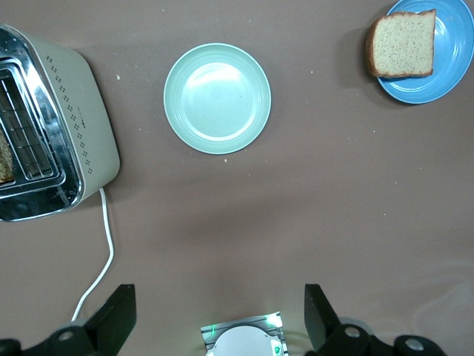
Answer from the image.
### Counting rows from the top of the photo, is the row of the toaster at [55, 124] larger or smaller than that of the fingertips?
The row number is smaller for the toaster at [55, 124].

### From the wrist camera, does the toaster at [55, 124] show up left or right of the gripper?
The answer is left.

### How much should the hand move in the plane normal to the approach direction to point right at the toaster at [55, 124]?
Move 0.232 metres left and 0.118 metres up.

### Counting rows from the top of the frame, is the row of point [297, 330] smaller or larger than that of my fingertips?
The row number is larger for point [297, 330].

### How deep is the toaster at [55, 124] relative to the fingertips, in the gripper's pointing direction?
0.219 metres.

